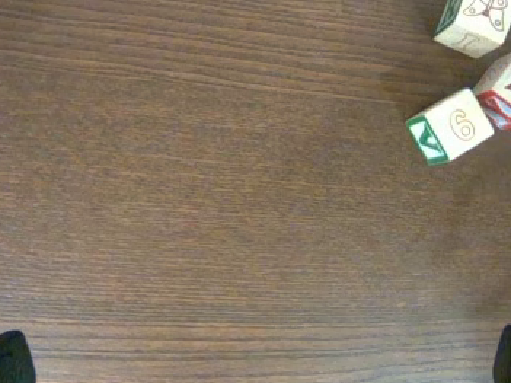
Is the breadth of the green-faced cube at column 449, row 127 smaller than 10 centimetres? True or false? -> true
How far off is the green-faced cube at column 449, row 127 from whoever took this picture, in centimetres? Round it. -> 26 centimetres
